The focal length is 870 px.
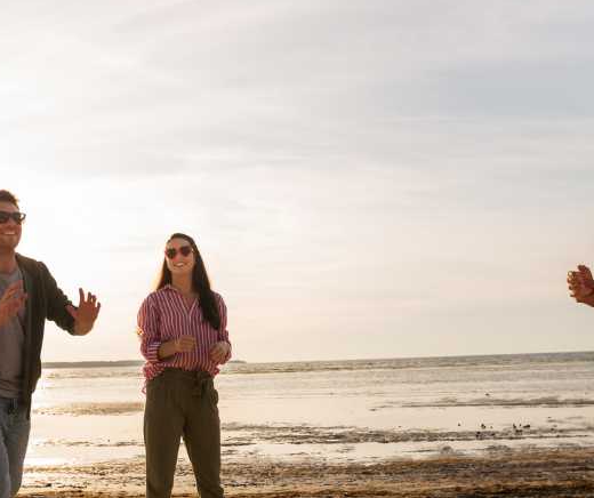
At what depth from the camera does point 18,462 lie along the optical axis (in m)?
5.62

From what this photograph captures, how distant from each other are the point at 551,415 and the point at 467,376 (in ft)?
108

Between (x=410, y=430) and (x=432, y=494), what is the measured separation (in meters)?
9.88

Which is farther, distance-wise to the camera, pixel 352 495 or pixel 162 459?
pixel 352 495

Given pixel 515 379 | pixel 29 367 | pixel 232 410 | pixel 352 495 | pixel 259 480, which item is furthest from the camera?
pixel 515 379

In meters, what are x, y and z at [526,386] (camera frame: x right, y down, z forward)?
(10.39, 6.24, 39.47)

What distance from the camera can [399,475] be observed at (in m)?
13.4

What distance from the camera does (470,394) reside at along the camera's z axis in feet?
114

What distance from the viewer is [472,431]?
65.4 feet

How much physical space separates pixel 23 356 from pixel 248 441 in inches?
561

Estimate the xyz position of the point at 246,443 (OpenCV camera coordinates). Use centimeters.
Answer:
(-110, 422, 1889)

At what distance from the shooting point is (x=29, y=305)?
5718 mm

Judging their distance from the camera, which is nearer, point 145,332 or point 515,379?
point 145,332

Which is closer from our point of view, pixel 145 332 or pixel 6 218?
pixel 6 218

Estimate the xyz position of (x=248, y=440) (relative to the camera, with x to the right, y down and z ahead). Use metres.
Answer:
(-1.09, 4.31, 19.63)

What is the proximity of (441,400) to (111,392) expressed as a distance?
75.1 ft

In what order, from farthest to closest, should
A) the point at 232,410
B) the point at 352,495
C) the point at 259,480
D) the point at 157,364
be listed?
the point at 232,410 > the point at 259,480 > the point at 352,495 > the point at 157,364

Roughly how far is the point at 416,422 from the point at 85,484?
1152 cm

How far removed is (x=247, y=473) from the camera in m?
14.2

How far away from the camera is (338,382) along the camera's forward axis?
53932mm

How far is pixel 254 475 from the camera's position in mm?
13931

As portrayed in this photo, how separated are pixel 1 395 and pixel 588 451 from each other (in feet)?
41.4

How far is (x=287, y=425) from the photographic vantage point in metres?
23.1
